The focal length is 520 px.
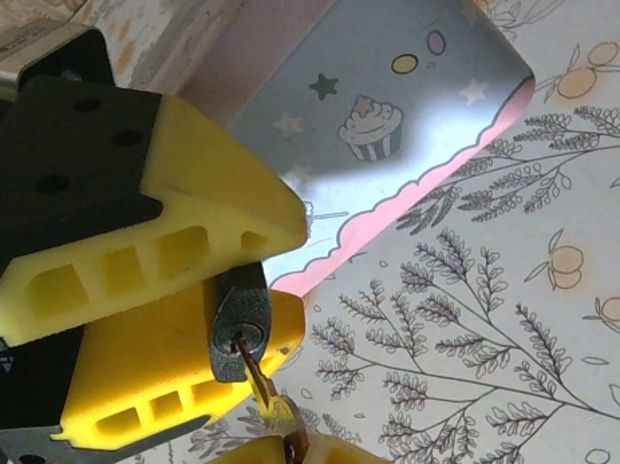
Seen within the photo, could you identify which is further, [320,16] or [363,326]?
[363,326]

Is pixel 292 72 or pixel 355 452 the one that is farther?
pixel 292 72

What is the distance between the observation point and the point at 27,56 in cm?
14.5

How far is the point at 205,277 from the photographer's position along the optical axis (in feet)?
0.345

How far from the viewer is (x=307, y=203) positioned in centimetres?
15.0

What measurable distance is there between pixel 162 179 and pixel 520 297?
127 millimetres

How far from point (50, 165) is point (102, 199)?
0.051 ft

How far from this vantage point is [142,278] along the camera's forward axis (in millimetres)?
97

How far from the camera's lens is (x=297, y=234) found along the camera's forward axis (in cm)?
11.0

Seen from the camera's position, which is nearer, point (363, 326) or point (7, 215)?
point (7, 215)

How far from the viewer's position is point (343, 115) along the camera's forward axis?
5.36 inches

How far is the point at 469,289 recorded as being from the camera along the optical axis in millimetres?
184

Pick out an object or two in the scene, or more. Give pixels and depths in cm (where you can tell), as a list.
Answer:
- padlock (240, 333): 11.1 cm
- brass key (264, 377)
- floral tablecloth (548, 348): 16.0 cm
- lavender tin (387, 94): 13.4 cm

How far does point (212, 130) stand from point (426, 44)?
0.183 feet

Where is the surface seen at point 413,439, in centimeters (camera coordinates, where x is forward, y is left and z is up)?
(18.1, -3.6, -7.3)

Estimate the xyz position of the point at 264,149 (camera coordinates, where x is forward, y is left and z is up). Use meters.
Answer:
(0.140, 0.012, 0.022)

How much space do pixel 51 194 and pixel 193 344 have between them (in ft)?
0.177

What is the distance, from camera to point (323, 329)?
0.223 m
